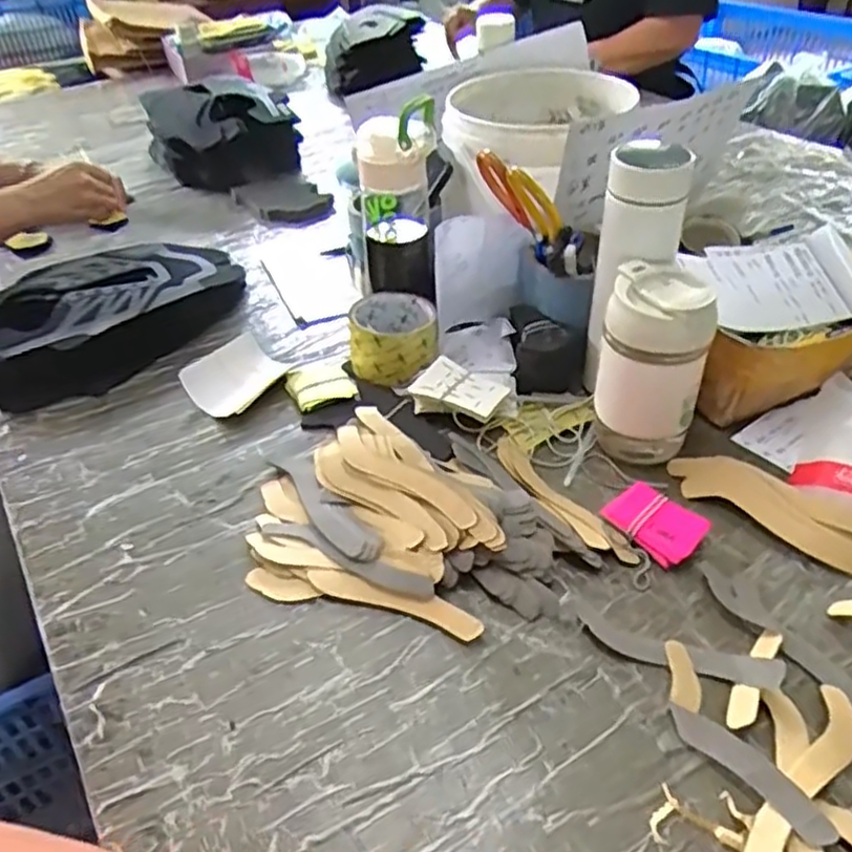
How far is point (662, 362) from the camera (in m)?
0.580
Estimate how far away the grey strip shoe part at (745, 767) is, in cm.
42.5
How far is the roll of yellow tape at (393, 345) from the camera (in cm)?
74.6
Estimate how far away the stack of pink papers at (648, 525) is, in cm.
57.2
